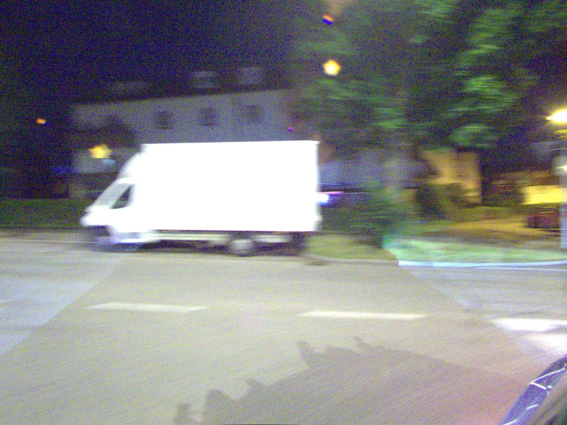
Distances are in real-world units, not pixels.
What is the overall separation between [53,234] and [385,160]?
12.2 m

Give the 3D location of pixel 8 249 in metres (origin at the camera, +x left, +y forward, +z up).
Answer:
(8.07, 9.79, -1.06)

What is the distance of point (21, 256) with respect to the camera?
8.52 meters

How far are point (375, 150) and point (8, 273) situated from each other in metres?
20.2

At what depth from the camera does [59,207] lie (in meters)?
15.4

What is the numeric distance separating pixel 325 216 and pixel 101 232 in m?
8.40

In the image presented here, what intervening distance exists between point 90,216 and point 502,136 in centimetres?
1239

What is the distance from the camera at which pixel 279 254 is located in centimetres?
970

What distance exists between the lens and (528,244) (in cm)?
1189

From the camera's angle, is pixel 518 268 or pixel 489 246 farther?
pixel 489 246

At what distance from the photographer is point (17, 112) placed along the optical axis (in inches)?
535

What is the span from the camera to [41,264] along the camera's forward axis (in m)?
7.50

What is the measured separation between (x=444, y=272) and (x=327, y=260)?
8.63 feet

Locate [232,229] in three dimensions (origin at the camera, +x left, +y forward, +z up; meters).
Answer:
(1.40, 9.54, -0.44)

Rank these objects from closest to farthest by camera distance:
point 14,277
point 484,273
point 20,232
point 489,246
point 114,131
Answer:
1. point 14,277
2. point 484,273
3. point 489,246
4. point 20,232
5. point 114,131

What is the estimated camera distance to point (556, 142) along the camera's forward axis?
12.2 meters

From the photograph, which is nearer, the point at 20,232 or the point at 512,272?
the point at 512,272

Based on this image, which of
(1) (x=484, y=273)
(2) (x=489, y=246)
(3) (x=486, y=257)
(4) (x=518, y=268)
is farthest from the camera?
(2) (x=489, y=246)

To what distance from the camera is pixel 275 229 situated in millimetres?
9776

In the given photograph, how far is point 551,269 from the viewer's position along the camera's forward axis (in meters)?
8.62

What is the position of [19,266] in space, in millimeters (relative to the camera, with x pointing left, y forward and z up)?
(5757, 7308, -1131)

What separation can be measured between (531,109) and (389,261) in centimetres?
652

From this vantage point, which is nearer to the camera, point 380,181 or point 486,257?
point 486,257
